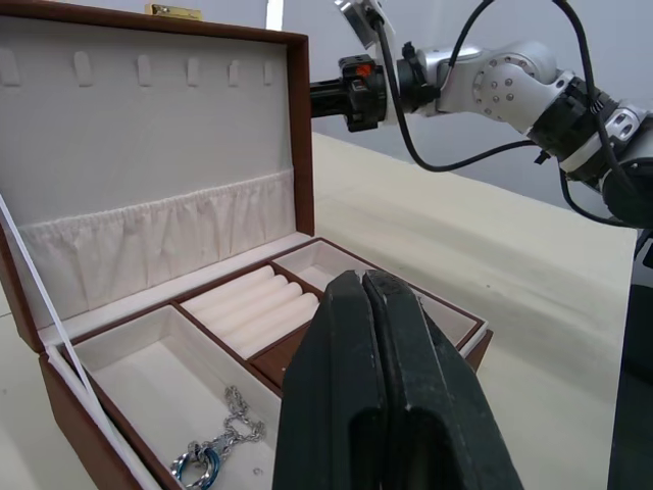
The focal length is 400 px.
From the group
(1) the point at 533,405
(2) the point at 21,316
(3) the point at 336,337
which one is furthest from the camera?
(1) the point at 533,405

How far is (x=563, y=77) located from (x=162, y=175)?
30.9cm

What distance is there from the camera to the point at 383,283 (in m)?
0.083

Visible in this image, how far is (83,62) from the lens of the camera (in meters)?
0.214

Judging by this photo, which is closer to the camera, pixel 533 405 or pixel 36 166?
pixel 36 166

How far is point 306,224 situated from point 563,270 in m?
0.332

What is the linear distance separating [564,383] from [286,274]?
237 millimetres

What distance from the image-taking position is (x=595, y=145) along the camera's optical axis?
12.03 inches

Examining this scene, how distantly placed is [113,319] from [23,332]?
0.154 ft

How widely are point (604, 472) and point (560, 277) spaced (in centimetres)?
26.2

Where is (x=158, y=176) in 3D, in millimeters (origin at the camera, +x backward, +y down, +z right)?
(-268, -46, -111)

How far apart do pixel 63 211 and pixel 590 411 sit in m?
0.379

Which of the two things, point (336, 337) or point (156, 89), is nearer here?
point (336, 337)

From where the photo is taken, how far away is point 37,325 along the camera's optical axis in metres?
0.226

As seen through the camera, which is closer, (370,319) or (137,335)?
(370,319)

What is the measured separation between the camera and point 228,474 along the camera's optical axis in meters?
0.192

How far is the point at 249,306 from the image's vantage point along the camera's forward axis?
0.904 ft

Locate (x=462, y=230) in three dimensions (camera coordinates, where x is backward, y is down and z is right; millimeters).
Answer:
(-562, -20, 191)

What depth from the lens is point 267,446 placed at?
20.4 centimetres

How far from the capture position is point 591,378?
0.325 meters

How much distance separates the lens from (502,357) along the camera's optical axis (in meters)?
0.337

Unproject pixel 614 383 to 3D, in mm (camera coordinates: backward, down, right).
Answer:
(-324, 112, 235)

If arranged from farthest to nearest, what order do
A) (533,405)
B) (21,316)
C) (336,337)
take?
(533,405)
(21,316)
(336,337)
